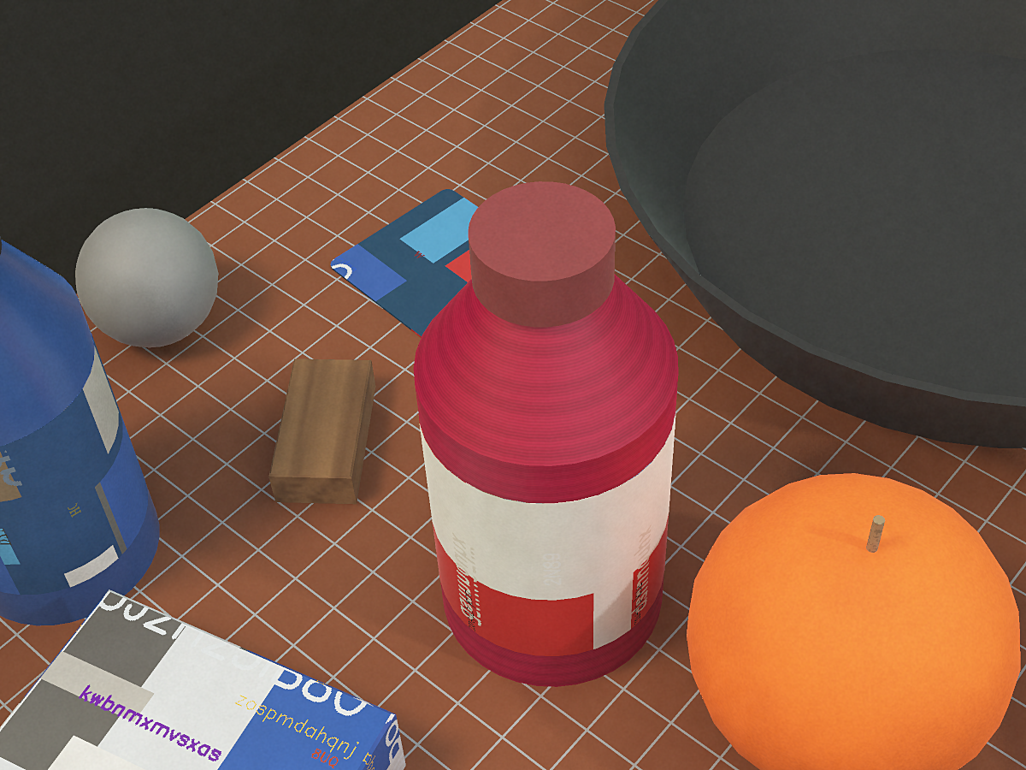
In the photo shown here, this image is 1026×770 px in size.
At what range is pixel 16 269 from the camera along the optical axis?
1.088 ft

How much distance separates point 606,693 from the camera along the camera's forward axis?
370 millimetres

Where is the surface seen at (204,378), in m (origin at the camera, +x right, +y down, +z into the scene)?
(-0.095, -0.002, 0.448)

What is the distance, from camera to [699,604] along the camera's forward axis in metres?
0.332

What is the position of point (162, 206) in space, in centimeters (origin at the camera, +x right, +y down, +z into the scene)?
(-19.1, -9.7, 79.3)

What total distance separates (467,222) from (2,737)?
0.230 meters

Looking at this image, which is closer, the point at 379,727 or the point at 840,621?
the point at 840,621

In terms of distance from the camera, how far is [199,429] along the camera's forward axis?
435 millimetres

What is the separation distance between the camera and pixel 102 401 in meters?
0.359

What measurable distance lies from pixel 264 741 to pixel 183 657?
0.032 metres

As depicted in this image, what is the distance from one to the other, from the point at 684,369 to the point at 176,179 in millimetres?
433

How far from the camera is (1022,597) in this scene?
38.5cm

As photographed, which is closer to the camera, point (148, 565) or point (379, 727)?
point (379, 727)

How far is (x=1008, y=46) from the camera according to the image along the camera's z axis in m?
0.535

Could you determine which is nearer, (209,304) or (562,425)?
(562,425)

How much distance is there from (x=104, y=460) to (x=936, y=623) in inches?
8.01

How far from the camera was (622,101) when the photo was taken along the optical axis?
466 millimetres

